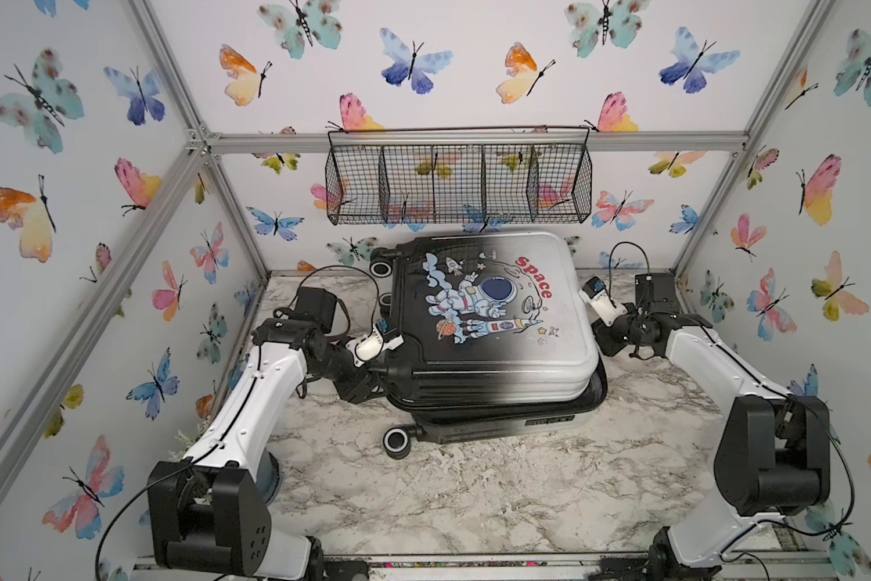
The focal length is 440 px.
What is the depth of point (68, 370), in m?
0.587
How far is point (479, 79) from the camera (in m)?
0.880
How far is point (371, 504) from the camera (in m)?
0.840
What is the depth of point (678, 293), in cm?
122.2
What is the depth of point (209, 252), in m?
1.030
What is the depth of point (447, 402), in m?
0.812
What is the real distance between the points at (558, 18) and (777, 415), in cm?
73.7
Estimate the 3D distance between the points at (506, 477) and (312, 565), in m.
0.390
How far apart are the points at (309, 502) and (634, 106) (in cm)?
104.1
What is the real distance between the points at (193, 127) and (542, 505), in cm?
104.1
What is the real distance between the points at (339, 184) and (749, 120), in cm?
90.4
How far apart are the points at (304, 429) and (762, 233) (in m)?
1.076
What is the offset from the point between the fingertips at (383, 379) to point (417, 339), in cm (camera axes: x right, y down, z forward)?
6.5, -7.7, -2.6
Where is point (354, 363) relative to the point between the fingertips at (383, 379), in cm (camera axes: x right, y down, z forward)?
-3.3, -3.9, -9.6
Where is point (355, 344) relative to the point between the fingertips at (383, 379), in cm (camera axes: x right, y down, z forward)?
-3.2, -7.1, -9.5
